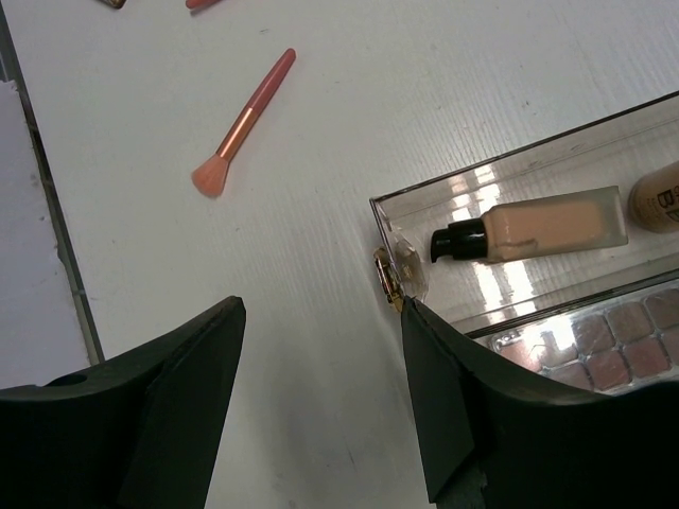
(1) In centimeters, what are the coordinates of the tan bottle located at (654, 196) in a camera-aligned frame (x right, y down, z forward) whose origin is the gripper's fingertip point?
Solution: 17.1, -5.0, 6.6
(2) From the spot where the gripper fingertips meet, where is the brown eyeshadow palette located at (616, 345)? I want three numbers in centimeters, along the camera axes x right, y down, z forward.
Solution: 16.7, 3.2, 8.9
